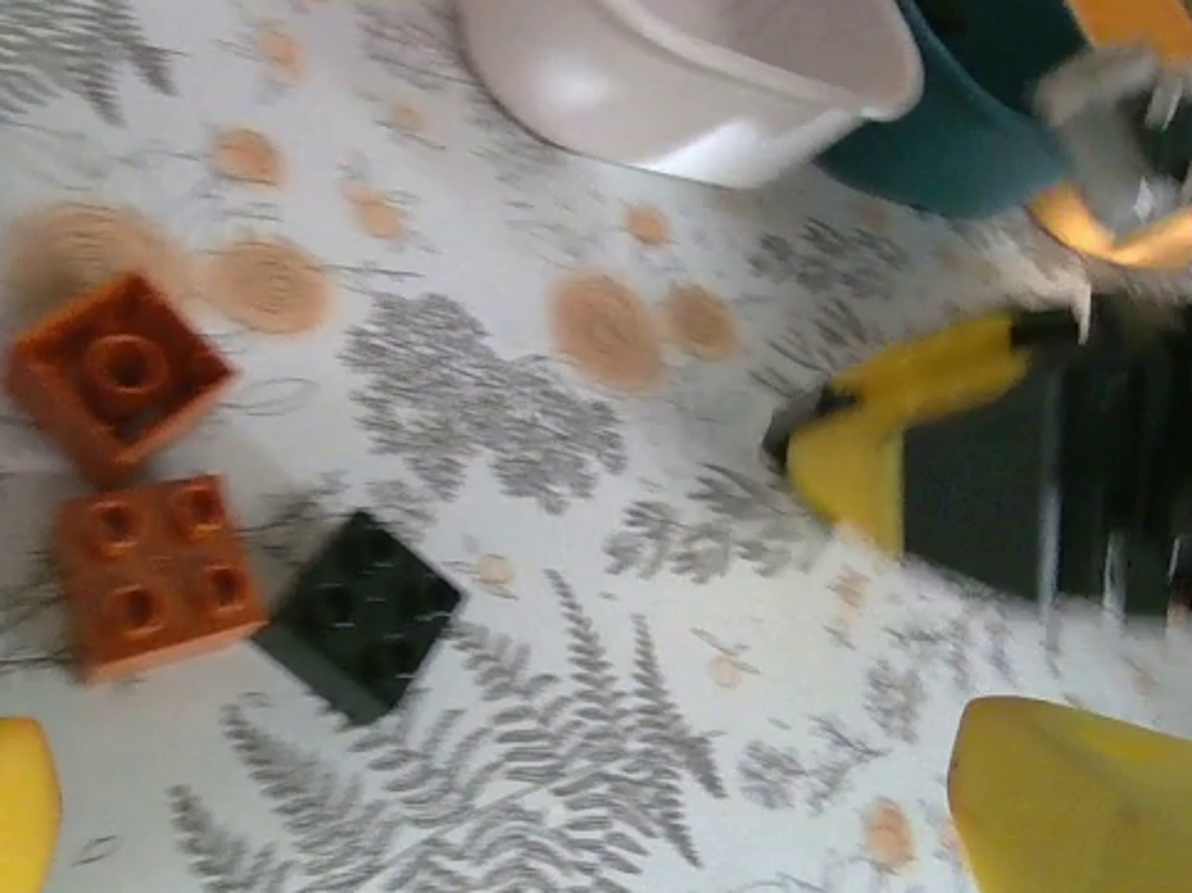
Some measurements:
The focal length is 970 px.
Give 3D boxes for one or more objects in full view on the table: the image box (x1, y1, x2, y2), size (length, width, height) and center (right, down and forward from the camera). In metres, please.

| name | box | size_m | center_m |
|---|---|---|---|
| black toy brick | [255, 512, 462, 725] | [0.031, 0.031, 0.023] | [-0.051, 0.037, 0.199] |
| orange toy brick | [7, 275, 235, 490] | [0.035, 0.034, 0.025] | [-0.098, -0.011, 0.186] |

